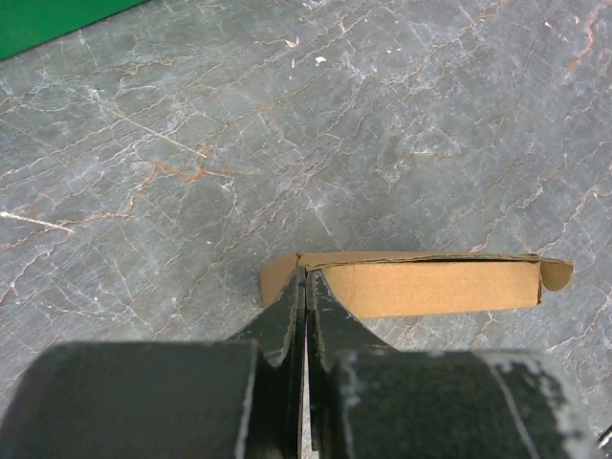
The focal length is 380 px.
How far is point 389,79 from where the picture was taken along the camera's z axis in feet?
1.00

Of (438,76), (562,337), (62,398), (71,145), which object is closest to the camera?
(62,398)

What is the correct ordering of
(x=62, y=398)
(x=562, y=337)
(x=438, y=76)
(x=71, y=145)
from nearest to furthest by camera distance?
(x=62, y=398) < (x=71, y=145) < (x=562, y=337) < (x=438, y=76)

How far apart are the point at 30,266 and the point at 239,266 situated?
0.371 ft

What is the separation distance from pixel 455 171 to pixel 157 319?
243 mm

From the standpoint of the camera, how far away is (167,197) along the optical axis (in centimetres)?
23.2

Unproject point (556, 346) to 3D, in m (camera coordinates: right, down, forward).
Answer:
(0.189, 0.090, 0.287)

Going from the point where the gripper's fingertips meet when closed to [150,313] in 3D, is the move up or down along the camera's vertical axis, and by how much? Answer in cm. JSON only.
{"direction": "down", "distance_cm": 2.8}

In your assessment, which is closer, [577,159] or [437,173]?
[437,173]

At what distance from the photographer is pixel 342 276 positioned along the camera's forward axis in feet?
0.48

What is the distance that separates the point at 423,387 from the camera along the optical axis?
31 millimetres

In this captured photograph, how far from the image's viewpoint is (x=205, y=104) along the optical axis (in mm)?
254

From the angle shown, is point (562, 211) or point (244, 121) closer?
point (244, 121)

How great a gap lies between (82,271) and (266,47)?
0.20 m

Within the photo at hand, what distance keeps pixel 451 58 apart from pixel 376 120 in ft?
0.36

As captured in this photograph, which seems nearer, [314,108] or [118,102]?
[118,102]

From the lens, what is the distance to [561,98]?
1.187 feet

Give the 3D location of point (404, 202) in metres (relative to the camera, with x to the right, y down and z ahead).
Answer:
(0.069, -0.021, 0.280)

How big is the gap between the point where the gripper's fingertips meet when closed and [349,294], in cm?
1.9

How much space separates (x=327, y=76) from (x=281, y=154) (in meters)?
0.08

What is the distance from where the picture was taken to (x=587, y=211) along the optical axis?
33.3 cm

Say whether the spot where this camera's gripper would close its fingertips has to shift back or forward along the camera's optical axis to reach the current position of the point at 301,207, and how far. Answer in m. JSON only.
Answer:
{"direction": "forward", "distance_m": 0.106}

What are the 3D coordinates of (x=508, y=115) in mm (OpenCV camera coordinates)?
(176, -104, 335)

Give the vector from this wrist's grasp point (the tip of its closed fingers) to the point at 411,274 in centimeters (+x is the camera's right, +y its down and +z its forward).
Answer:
(4.4, -0.1, 0.9)

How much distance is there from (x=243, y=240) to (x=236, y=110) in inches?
3.64

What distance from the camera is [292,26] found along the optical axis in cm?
29.1

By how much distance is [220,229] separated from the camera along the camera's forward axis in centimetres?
23.6
